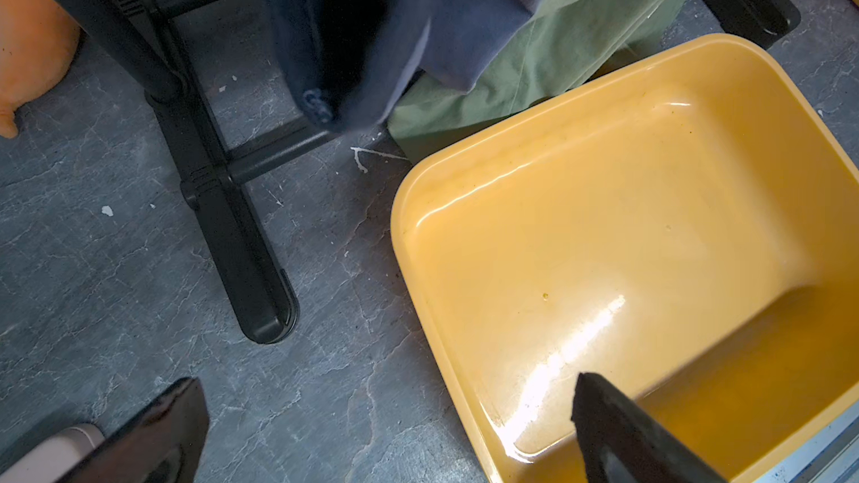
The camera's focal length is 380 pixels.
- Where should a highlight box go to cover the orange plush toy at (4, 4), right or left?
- left
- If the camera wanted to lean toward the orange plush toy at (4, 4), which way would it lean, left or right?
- left
